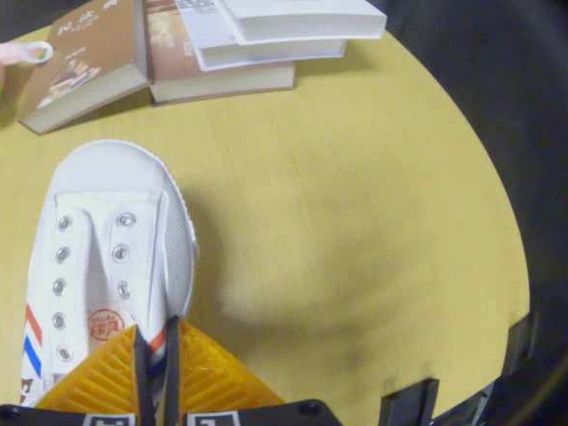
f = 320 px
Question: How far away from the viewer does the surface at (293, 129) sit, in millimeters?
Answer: 325mm

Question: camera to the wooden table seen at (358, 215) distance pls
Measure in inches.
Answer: 11.9in

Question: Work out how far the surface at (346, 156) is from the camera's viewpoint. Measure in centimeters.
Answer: 32.1cm

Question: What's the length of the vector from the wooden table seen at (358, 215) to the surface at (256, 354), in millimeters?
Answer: 167mm

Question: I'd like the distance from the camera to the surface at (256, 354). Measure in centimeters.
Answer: 24.8cm

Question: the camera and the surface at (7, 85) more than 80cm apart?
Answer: no

